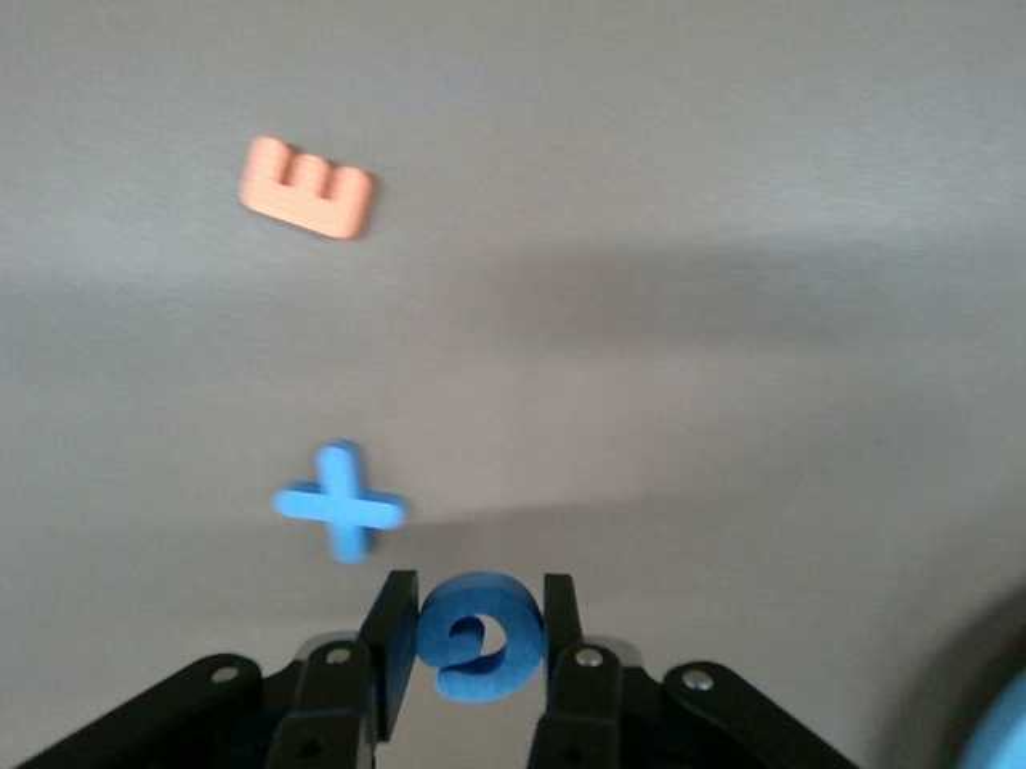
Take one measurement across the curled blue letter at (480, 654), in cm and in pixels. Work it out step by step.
Physical span ≈ 3.2 cm
Endpoints: (480, 572), (480, 700)
Apparent span = 700 - 572 = 128 px
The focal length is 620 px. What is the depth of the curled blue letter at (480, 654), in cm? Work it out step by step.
Depth = focal length × physical span / apparent span = 620 × 3.2 / 128 = 15.5 cm
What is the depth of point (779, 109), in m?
0.18
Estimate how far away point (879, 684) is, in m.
0.22
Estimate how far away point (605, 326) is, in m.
0.19
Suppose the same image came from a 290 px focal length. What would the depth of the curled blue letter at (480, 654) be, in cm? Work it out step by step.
Depth = focal length × physical span / apparent span = 290 × 3.2 / 128 = 7.2 cm
